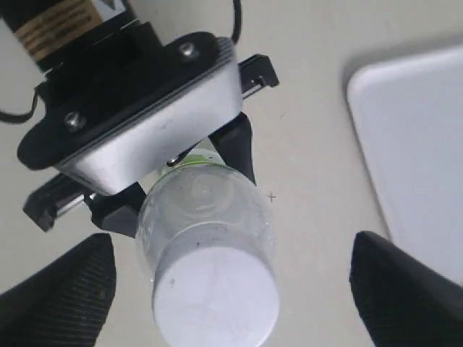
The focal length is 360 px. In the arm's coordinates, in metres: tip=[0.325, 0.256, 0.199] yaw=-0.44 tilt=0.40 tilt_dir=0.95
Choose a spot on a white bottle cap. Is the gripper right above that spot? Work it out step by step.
White bottle cap: at (215, 298)
Going straight down, the gripper lands at: (235, 259)
Gap right in the picture ~ -0.006 m
Gap up in the picture ~ -0.010 m
Picture right, in the arm's axes = (cos(yaw), sin(yaw)) = (cos(-0.44), sin(-0.44)) = (0.905, -0.426)
Picture up, in the arm's axes = (-sin(yaw), cos(yaw)) = (0.426, 0.905)
Move = gap right * picture right + gap up * picture up = -0.006 * (0.905, -0.426) + (-0.010) * (0.426, 0.905) = (-0.010, -0.006) m
Goal = tip + move = (0.325, 0.256) + (-0.010, -0.006) = (0.315, 0.250) m
Length of the move = sqrt((-0.010)**2 + (-0.006)**2) = 0.012 m
Lined up (within 0.02 m)? 0.012 < 0.02, so yes
